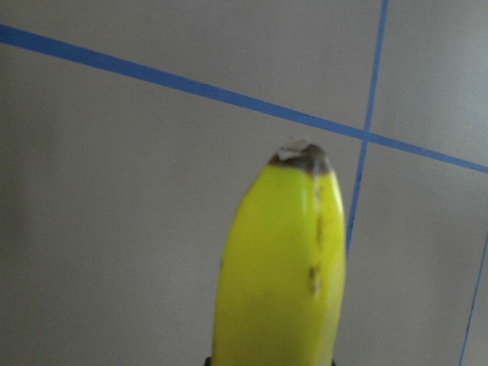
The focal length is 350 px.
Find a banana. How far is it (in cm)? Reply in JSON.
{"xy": [280, 291], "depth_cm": 9.3}
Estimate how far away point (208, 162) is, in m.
0.287
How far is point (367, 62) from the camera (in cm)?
37.8
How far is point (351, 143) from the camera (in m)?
0.384
